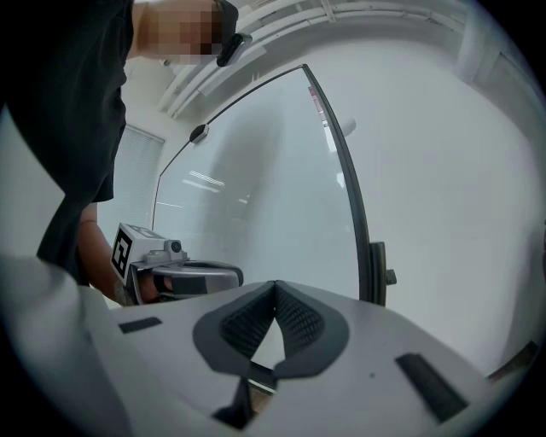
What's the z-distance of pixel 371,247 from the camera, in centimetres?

16.7 cm.

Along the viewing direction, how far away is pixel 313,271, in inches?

8.4 in.

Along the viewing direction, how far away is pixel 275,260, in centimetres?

25.0 cm.

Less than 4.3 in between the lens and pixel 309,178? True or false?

False.

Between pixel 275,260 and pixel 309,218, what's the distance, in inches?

4.2 in.

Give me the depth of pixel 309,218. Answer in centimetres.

23.0 cm.

